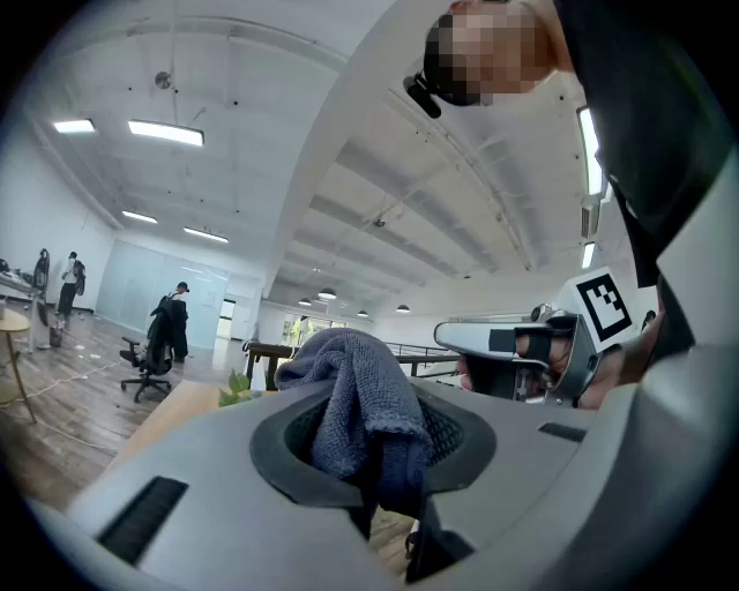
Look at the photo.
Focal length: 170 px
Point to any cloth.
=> (358, 414)
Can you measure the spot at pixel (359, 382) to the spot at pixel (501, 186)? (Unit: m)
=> It comes to 3.3 meters.
